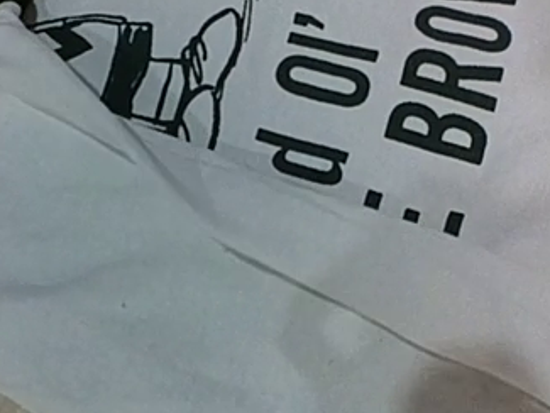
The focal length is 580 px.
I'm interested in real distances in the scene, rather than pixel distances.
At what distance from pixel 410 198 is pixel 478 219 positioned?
0.068 feet

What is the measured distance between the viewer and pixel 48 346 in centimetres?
18.0

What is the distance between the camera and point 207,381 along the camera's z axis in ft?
0.549

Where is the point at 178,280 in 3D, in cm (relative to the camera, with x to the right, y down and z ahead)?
(-3.0, 2.3, 17.8)

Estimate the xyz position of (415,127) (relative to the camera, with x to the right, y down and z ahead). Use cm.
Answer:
(4.2, -2.4, 16.9)

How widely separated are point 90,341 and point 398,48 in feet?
0.445

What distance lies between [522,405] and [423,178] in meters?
0.070

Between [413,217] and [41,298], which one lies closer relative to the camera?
[413,217]

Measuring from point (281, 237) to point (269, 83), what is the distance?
5.0 cm

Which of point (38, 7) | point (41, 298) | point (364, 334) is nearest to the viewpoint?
point (364, 334)

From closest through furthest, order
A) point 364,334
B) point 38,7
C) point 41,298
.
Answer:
1. point 364,334
2. point 41,298
3. point 38,7

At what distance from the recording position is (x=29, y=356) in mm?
181

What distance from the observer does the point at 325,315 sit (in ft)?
0.540

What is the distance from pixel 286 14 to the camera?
186mm

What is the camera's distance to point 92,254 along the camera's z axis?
18.7cm

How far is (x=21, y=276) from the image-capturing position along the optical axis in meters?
0.192

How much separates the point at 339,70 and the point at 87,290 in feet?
0.357

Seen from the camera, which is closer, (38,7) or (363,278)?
(363,278)

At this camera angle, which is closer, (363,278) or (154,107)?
(363,278)

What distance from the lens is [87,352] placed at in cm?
17.6

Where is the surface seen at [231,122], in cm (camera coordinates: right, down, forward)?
(-1.4, -2.7, 18.4)

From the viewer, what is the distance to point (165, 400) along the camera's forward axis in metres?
0.169

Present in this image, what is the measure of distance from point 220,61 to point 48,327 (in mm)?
108
